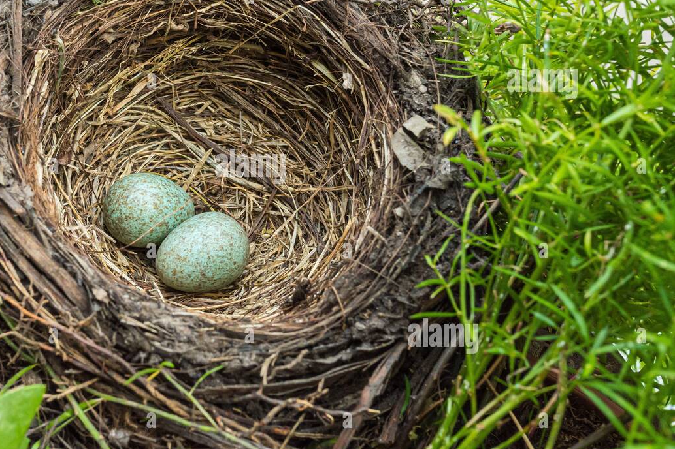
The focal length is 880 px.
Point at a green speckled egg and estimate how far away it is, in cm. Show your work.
Position in the image: (202, 253)
Edge pixels: (159, 275), (246, 233)
Size in the image = √((246 − 159)² + (275 − 233)²) = 97 px
Real size ≈ 2.9 cm
Depth = focal length × real size ÷ size in the image = 880 × 2.9 ÷ 97 = 26.3 cm
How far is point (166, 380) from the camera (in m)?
0.204
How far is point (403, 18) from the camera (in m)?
0.248
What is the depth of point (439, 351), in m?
0.209
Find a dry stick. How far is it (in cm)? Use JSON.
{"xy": [20, 27], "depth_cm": 23.6}
